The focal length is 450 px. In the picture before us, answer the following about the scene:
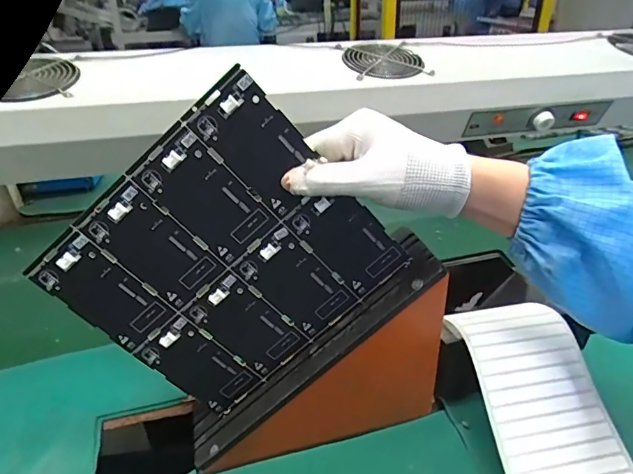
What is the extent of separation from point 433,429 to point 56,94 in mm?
558

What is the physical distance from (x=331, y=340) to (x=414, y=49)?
20.20 inches

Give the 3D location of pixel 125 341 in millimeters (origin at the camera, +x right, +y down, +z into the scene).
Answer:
(-159, 87, 378)

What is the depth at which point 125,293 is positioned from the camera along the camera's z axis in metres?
0.361

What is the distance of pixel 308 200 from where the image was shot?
351mm

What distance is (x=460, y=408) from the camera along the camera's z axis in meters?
0.448

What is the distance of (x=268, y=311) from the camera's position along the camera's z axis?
15.20 inches

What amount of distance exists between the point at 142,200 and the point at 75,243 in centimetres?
6.1

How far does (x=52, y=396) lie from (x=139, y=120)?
31.9 centimetres

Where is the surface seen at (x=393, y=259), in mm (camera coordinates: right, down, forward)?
(65, 19, 383)

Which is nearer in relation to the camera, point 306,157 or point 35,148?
point 306,157

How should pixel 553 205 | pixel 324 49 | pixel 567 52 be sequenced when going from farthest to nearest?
1. pixel 567 52
2. pixel 324 49
3. pixel 553 205

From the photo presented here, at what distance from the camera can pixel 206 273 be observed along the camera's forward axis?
364 millimetres

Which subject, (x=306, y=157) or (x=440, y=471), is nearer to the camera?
(x=306, y=157)

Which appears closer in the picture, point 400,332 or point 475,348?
point 475,348

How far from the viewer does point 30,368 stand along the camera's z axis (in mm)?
515

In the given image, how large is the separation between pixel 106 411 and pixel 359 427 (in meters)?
0.264

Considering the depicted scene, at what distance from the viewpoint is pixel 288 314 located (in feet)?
1.277

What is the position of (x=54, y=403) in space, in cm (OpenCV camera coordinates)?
(-27.6, 17.5, 47.9)

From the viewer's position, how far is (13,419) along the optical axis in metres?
0.462

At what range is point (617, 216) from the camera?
29.4 cm

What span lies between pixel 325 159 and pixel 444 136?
41.5 cm

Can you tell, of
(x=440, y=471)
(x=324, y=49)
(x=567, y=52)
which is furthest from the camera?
(x=567, y=52)
